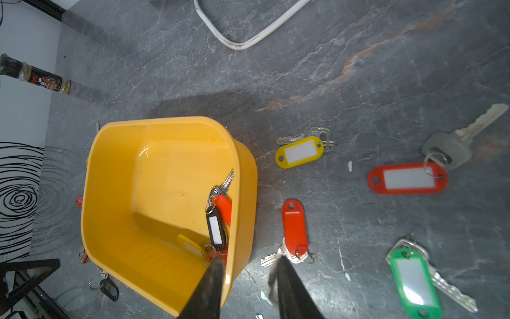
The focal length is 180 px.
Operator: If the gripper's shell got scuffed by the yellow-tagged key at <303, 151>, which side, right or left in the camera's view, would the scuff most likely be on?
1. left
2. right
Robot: 2. right
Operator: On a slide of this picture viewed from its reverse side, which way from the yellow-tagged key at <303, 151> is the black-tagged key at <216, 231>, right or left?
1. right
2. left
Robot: 1. right
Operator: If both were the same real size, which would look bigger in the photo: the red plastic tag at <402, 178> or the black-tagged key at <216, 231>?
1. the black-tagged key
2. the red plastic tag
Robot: 2. the red plastic tag
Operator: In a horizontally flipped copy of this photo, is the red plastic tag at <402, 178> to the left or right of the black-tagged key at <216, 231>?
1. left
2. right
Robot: 1. left
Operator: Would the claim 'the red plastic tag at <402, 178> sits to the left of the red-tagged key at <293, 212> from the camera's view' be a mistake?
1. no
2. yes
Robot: 2. yes
